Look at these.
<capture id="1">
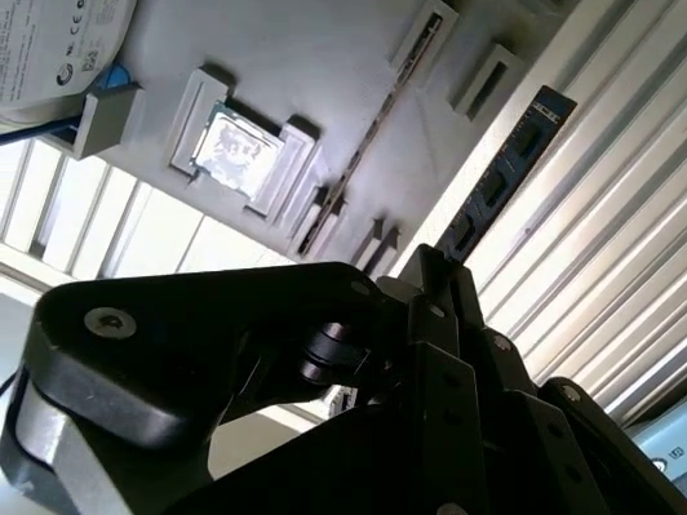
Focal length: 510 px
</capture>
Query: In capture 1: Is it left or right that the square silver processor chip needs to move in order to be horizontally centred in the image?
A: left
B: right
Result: B
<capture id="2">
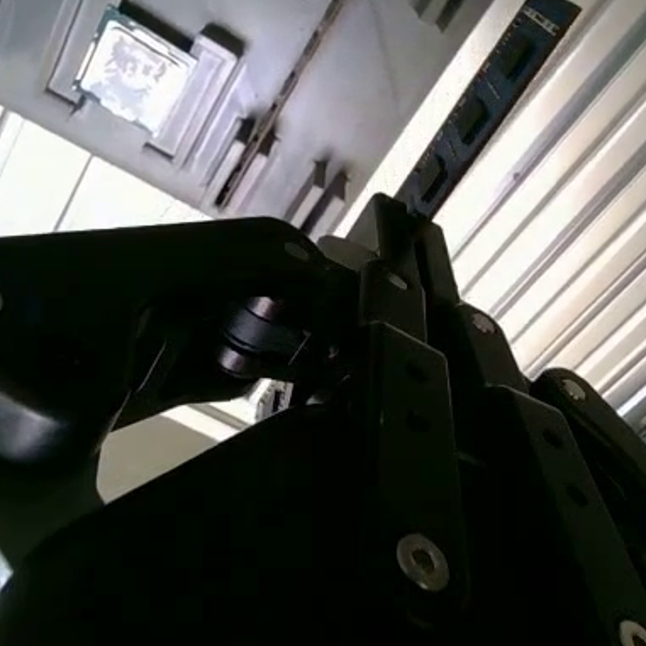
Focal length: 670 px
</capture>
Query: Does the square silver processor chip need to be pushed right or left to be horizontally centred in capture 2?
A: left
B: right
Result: B
